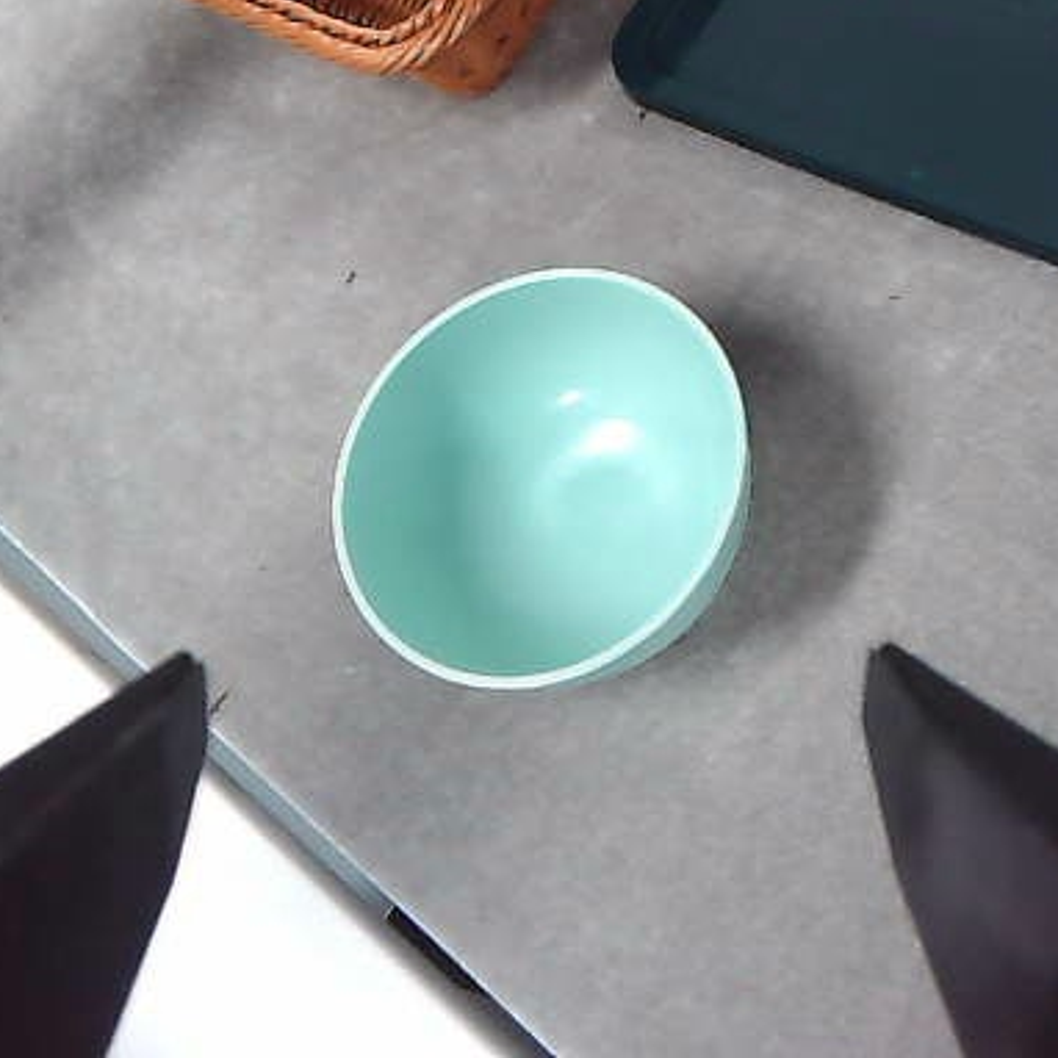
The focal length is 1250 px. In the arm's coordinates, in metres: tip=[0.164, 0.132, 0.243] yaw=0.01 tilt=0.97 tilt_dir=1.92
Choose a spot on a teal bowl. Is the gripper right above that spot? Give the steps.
Teal bowl: pixel (541, 483)
Spot straight below the gripper: (929, 942)
Gap right in the image ≈ -0.093 m
Gap up in the image ≈ 0.129 m
Image right, in the arm's axes = (cos(yaw), sin(yaw)) = (cos(0.01), sin(0.01)) = (1.000, 0.010)
Image up, in the arm's axes = (-sin(yaw), cos(yaw)) = (-0.010, 1.000)
Move = gap right · image right + gap up · image up = -0.093 · (1.000, 0.010) + 0.129 · (-0.010, 1.000) = (-0.094, 0.128) m
New position = tip + move = (0.164, 0.132) + (-0.094, 0.128) = (0.070, 0.260) m
Length of the move = √((-0.094)² + 0.128²) = 0.159 m
Lined up (within 0.02 m)? 0.159 ≥ 0.02, so no
